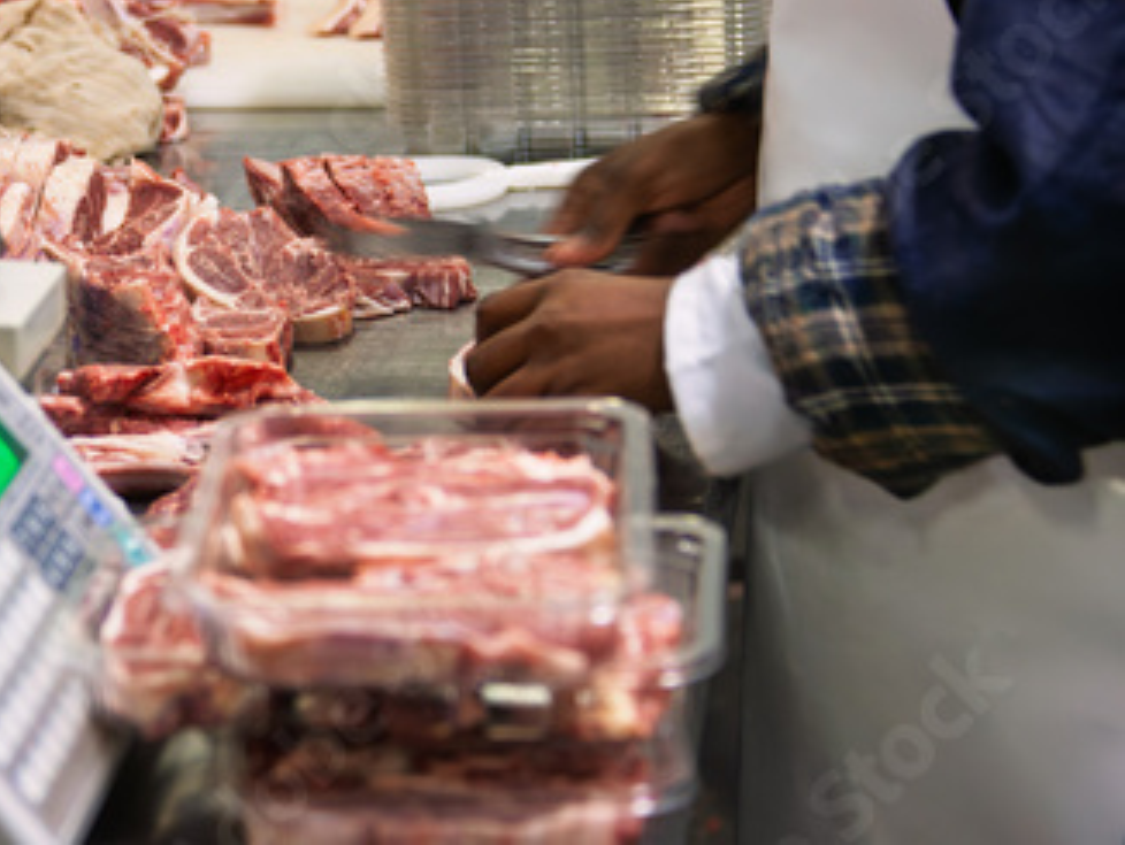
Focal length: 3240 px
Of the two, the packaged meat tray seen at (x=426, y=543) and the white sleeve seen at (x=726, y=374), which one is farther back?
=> I'd go with the white sleeve.
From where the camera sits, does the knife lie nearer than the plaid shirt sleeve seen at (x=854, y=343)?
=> No.
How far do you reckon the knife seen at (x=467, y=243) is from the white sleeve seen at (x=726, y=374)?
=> Roughly 0.33 m in a straight line.
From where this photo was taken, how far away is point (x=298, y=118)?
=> Maybe 2.47 m.
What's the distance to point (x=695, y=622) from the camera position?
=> It's roughly 1.26 m from the lens.
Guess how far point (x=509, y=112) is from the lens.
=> Depth: 2.25 m.
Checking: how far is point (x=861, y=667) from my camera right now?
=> The depth is 1.65 m.
